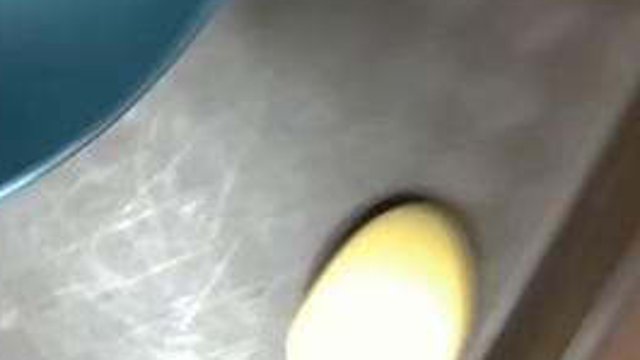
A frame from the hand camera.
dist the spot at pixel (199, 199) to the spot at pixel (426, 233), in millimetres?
48 millimetres
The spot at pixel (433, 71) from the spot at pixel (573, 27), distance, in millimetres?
26 millimetres
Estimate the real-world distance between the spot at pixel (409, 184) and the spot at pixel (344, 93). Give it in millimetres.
23 millimetres
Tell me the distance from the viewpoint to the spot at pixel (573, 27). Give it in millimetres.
146 millimetres
